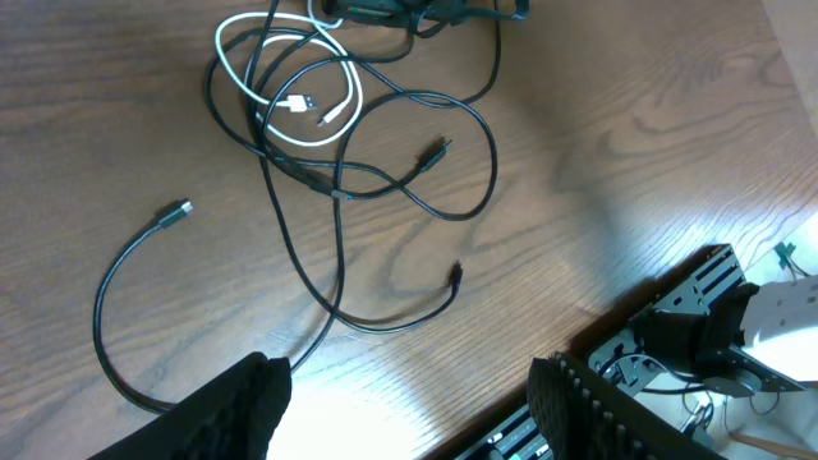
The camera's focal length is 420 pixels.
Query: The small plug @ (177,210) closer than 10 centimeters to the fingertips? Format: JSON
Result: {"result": false}
